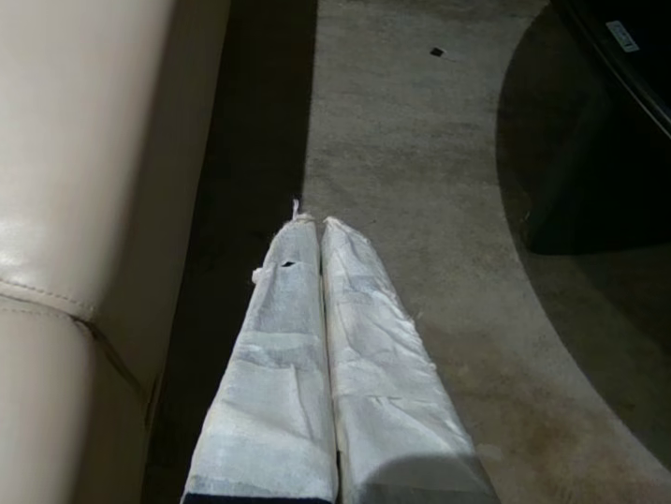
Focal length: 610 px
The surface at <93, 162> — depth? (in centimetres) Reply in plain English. It's 33 centimetres away.
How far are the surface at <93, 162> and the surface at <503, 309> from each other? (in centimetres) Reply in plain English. ~59 centimetres
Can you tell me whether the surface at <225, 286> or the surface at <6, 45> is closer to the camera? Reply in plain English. Should be the surface at <6, 45>.
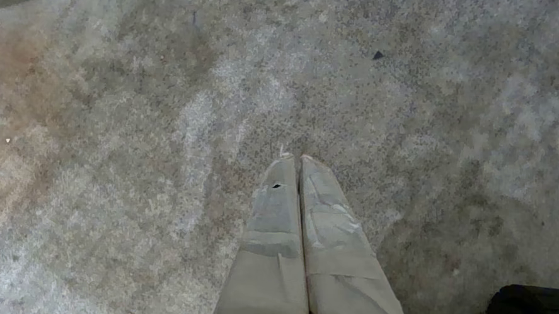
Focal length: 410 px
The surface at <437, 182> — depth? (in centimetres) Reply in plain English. It's 57 centimetres away.
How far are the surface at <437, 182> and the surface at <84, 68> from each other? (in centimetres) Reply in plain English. ~51 centimetres
